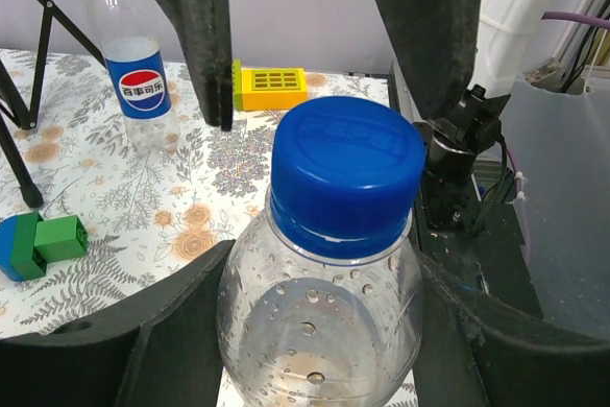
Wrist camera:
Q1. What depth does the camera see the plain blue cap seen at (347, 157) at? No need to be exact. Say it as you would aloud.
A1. three inches

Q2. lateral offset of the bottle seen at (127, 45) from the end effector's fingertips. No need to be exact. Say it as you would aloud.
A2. left eight inches

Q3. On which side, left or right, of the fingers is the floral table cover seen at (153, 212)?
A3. left

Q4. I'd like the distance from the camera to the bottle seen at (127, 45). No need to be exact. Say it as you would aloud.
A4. seventeen inches

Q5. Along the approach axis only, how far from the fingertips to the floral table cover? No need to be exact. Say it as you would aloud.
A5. eight inches

